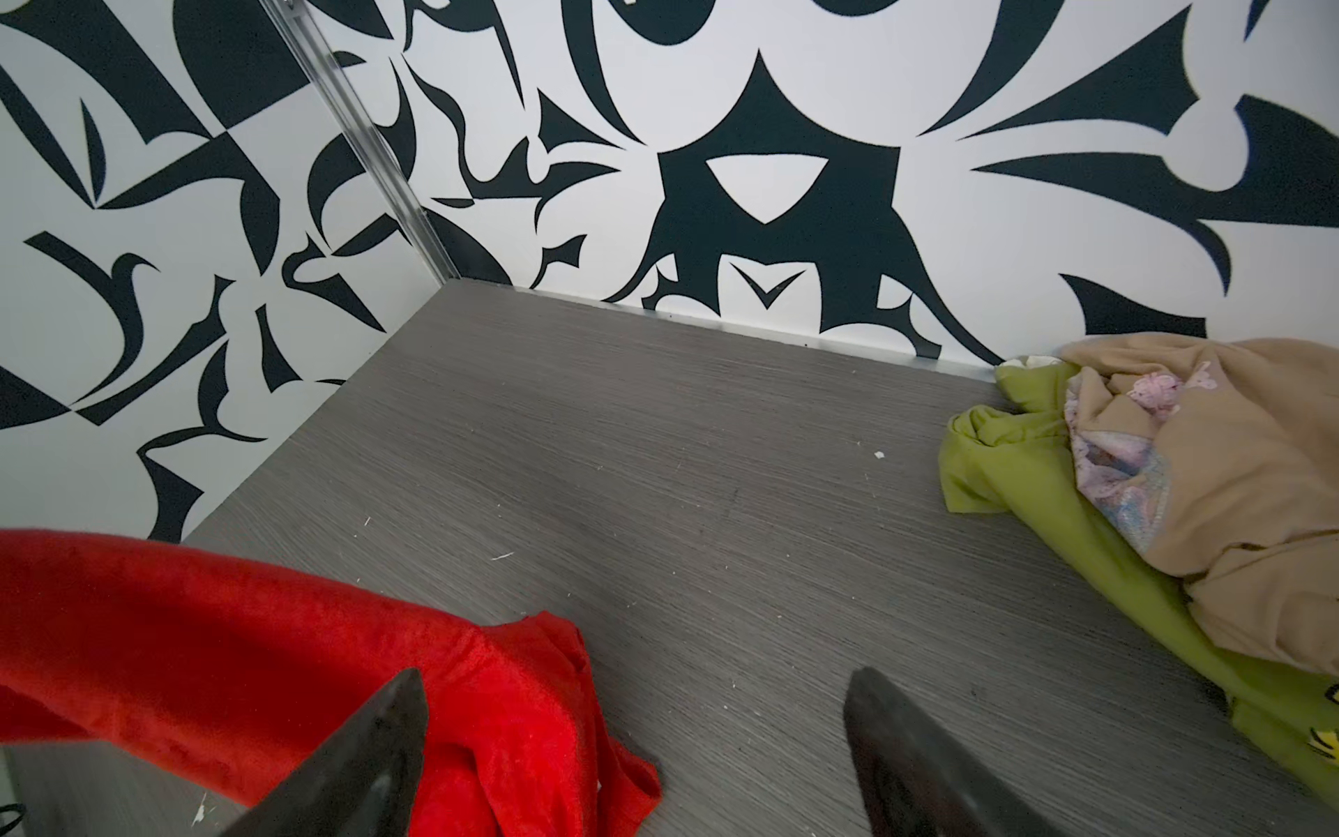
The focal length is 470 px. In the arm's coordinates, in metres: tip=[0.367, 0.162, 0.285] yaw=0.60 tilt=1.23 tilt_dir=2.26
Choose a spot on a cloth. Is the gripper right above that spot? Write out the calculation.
Cloth: at (1006, 463)
Where the gripper would land: (752, 823)
Error right in the image ~ 0.204 m
Error up in the image ~ 0.165 m
Image right, in the arm's axes = (cos(yaw), sin(yaw)) = (cos(0.60), sin(0.60)) = (0.825, 0.565)
Image up, in the arm's axes = (-sin(yaw), cos(yaw)) = (-0.565, 0.825)
Move = error right * image right + error up * image up = 0.204 * (0.825, 0.565) + 0.165 * (-0.565, 0.825) = (0.075, 0.251) m
New position = tip + move = (0.367, 0.162) + (0.075, 0.251) = (0.442, 0.413) m
Length of the move = sqrt(0.075**2 + 0.251**2) = 0.262 m
Lined up (within 0.02 m)? 0.262 >= 0.02, so no
